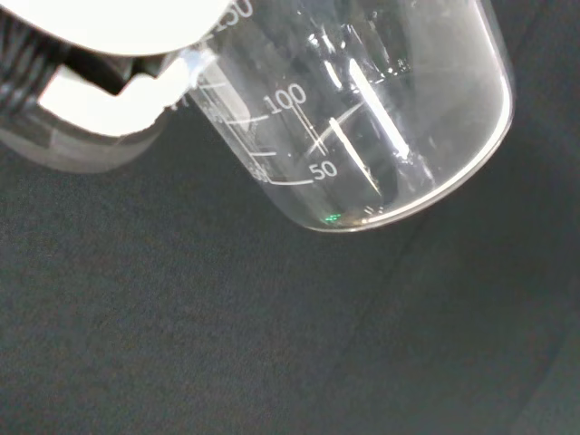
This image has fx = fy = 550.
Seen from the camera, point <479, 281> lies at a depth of forty-one centimetres.
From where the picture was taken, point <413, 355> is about forty centimetres away.
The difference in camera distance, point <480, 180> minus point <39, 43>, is twenty-two centimetres.
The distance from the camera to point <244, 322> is thirty-two centimetres.
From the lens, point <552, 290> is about forty-five centimetres away.
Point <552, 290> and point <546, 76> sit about eighteen centimetres from each other.
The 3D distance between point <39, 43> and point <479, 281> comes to thirty-four centimetres.
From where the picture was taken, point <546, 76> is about thirty-seven centimetres away.
